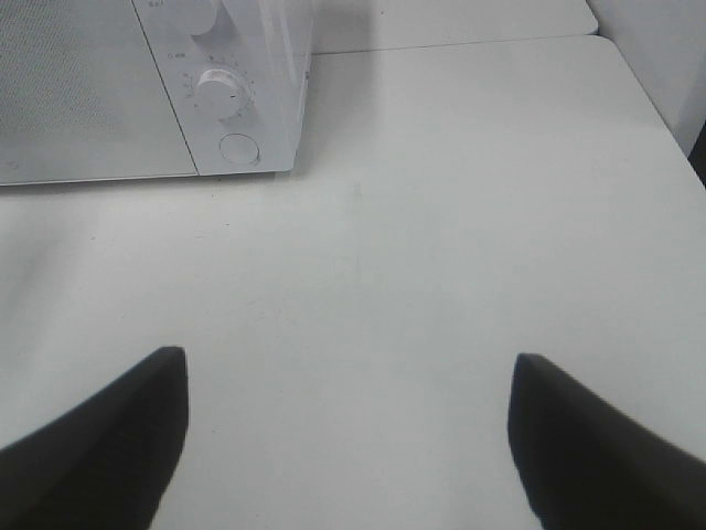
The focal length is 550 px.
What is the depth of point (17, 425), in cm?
38.3
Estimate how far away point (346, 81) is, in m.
0.635
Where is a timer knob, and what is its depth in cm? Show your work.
Location: (222, 91)
Edge pixels: (205, 112), (236, 75)
Size in the image = sqrt((236 - 205)^2 + (112 - 75)^2) = 48 px
Actual size: about 3.9 cm
Distance = focal length * actual size / size in the image = 550 * 3.9 / 48 = 44.7 cm
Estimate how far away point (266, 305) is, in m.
0.433
